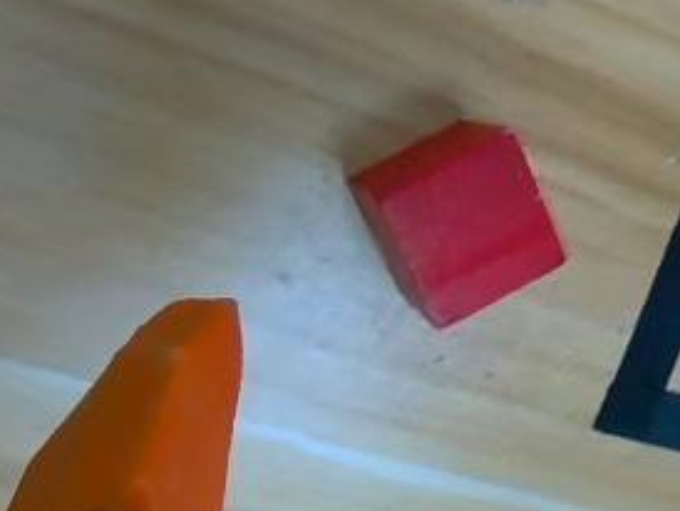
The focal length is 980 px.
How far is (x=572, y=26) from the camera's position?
0.29 m

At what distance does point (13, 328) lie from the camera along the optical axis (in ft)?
0.90

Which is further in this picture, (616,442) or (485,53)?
(616,442)

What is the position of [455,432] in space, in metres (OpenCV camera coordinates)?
(0.037, 0.056, 0.305)

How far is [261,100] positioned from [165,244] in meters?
0.05

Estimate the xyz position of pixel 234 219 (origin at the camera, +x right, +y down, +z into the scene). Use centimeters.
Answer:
(-2.9, -1.0, 28.0)

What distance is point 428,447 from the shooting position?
30.4 centimetres

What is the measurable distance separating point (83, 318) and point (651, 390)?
179 millimetres

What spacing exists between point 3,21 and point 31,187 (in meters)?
0.04

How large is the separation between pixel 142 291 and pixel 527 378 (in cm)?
12.0

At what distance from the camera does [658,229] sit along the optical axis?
0.998 ft

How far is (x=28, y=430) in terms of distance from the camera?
28.1cm

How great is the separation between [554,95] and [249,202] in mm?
96

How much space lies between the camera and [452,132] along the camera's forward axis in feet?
0.90

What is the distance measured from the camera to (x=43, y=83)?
0.26 meters

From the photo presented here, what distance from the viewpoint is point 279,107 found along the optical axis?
10.86 inches

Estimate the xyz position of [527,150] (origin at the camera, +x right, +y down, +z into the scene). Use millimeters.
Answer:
(57, -32, 291)

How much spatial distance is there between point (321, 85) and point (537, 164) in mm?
70

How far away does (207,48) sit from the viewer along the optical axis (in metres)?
0.27

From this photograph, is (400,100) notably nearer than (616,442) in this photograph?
Yes
